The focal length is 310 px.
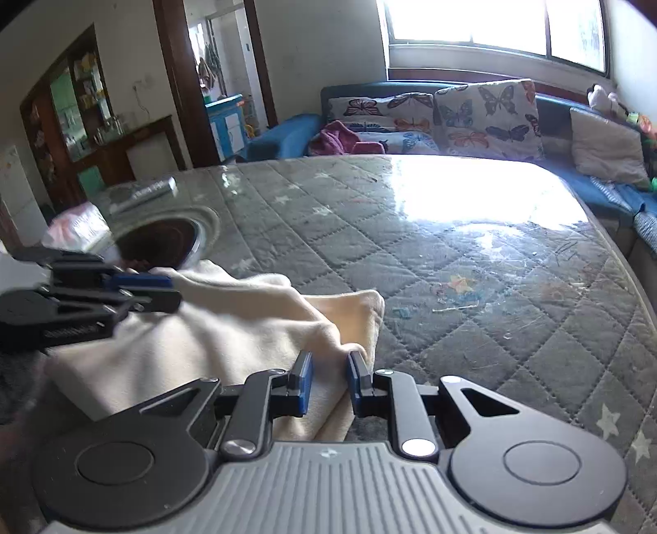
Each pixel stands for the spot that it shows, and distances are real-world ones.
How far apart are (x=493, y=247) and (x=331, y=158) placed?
35.3 cm

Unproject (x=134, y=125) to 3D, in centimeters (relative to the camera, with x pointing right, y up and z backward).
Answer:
(-177.3, 145.9, -208.0)

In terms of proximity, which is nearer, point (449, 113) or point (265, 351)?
point (265, 351)

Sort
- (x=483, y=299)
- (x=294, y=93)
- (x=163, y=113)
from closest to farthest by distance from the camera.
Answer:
(x=483, y=299) → (x=294, y=93) → (x=163, y=113)

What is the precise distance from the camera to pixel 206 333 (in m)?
0.171

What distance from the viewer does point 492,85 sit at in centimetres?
122.8

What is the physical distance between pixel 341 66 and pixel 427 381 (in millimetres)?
2000

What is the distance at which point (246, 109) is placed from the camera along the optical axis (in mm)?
3475

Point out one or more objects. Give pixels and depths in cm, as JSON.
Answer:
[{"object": "induction hob", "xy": [164, 242], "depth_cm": 37.6}, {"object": "cream fleece garment", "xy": [230, 329], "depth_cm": 17.3}]

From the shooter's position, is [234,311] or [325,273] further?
[325,273]

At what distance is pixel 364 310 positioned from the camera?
194mm

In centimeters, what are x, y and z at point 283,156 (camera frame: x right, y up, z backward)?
(-19.7, 55.9, -122.9)

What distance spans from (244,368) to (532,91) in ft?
6.325

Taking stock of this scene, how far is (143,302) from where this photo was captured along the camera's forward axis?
0.191 meters

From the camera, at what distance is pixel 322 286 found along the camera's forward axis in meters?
0.253

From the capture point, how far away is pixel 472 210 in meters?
0.319

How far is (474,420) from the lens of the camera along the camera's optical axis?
0.063 m

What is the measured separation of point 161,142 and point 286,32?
139.7 centimetres
